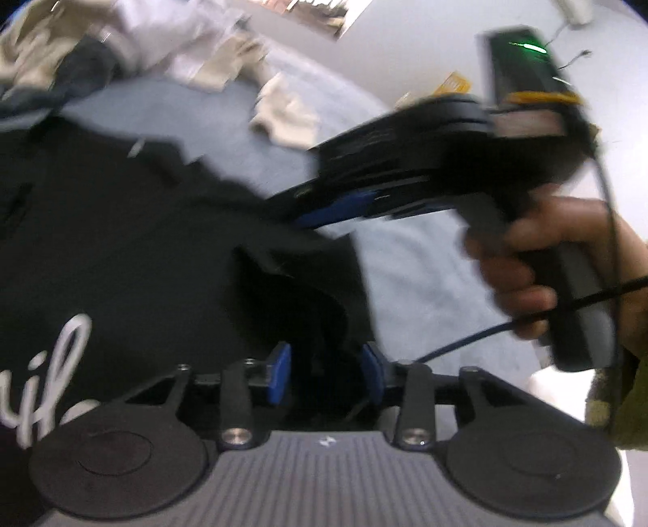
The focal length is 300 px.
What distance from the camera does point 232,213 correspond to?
24.7 centimetres

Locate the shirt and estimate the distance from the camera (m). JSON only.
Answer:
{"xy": [122, 243], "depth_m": 0.174}

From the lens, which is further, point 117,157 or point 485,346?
point 485,346

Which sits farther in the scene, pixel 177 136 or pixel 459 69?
pixel 459 69

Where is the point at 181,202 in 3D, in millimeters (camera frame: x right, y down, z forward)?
(-120, -62, 224)

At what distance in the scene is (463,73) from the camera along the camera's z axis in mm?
1652

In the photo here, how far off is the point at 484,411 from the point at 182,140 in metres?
0.36

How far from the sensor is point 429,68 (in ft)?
5.49

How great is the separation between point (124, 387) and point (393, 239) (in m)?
0.38

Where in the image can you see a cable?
[486,333]

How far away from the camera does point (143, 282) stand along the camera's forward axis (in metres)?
0.17

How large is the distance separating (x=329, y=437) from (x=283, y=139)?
422mm

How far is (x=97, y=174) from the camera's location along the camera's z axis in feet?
0.62

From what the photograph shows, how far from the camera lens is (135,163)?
0.22 meters

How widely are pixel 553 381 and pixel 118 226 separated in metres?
0.45

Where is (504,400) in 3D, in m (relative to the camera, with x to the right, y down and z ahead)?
(0.052, 0.036, 0.071)

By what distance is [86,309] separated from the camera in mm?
134

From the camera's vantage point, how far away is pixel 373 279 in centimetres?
33.1

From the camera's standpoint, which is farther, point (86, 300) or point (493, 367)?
point (493, 367)
